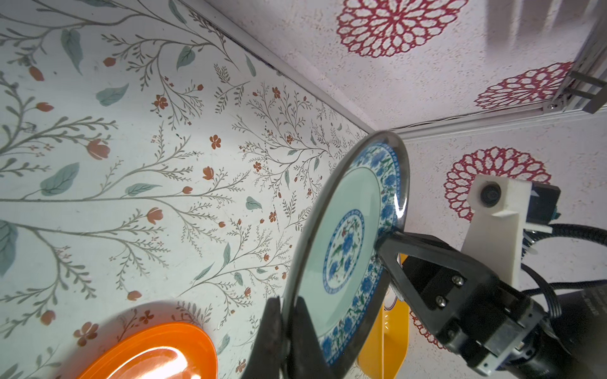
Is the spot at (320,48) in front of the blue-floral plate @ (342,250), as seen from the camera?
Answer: no
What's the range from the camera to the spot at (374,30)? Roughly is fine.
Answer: About 34 cm.
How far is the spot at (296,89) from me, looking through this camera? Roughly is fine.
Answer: 39 cm or so.
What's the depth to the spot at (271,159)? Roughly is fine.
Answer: It's roughly 35 cm from the lens.
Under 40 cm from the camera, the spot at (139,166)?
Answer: yes
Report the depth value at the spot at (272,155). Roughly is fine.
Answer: Estimated at 35 cm.
